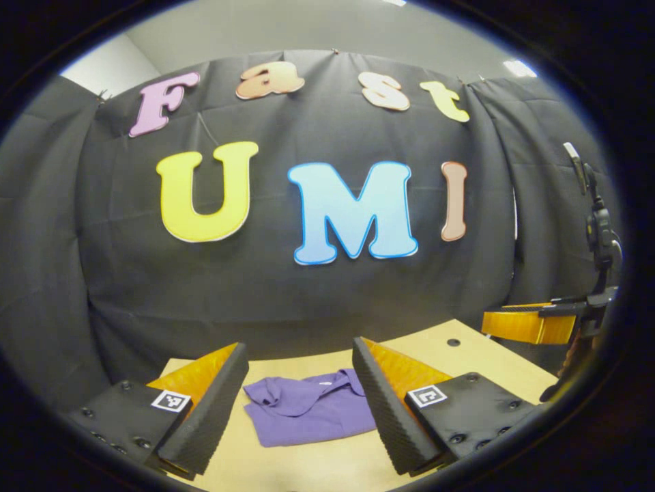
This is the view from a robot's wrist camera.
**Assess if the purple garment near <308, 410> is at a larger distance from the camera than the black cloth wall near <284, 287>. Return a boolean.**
False

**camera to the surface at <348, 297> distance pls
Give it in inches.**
Somewhere near 23.2 inches.

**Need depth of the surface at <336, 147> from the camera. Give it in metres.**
The camera is 0.535 metres from the surface at <336, 147>.

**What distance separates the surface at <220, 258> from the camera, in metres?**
Estimated at 0.499 metres.

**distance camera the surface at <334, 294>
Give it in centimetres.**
Close to 57.7 centimetres.

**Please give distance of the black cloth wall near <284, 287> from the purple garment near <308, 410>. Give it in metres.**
I get 0.350 metres.

